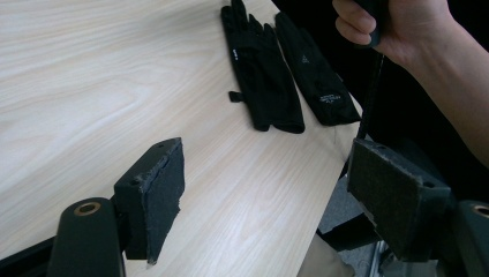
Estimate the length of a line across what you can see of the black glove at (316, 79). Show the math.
Actual size ≈ 21.0 cm
Edges: (277, 16), (343, 122)
Size in pixels = √((343 − 277)² + (122 − 16)²) = 125 px
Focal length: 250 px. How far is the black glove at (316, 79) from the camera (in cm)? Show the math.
Depth = focal length × actual size / size in pixels = 250 × 21.0 / 125 = 42.0 cm
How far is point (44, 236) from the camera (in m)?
0.16
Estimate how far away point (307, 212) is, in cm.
28.8
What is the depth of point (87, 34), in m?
0.23
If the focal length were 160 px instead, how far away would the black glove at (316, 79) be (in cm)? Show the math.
Depth = focal length × actual size / size in pixels = 160 × 21.0 / 125 = 26.9 cm
